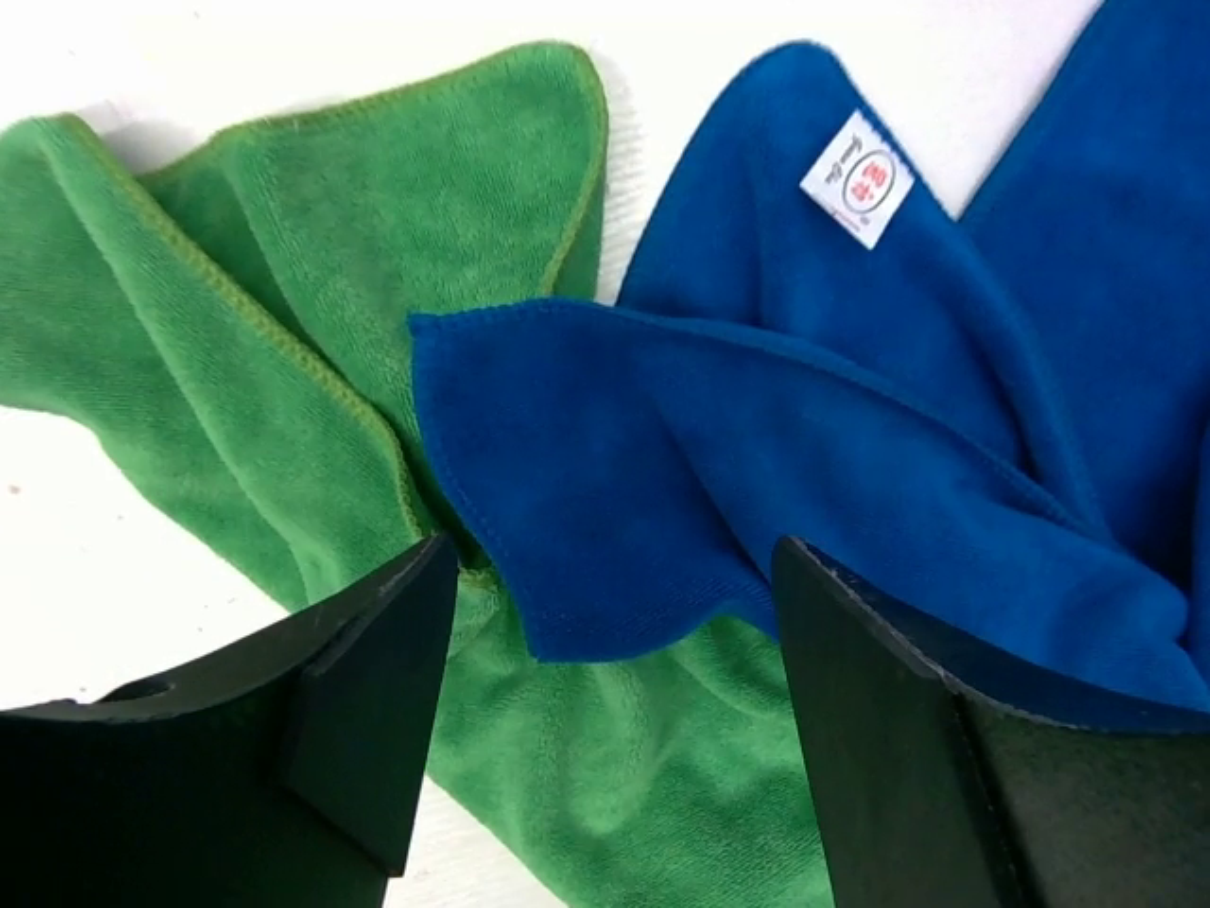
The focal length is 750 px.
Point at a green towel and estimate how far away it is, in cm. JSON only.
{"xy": [208, 307], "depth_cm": 19.1}
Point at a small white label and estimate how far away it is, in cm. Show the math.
Position in the image: (859, 180)
Edge pixels: (827, 148), (895, 210)
Size in the image = sqrt((895 - 827)**2 + (210 - 148)**2) = 92 px
Physical size ~ 2.5 cm
Distance from the camera = focal length * physical size / size in the image = 750 * 2.5 / 92 = 20.4 cm
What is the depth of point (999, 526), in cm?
19.9
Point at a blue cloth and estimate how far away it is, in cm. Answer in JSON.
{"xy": [893, 405], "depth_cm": 20.1}
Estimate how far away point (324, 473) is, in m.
0.204
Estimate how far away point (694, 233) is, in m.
0.205
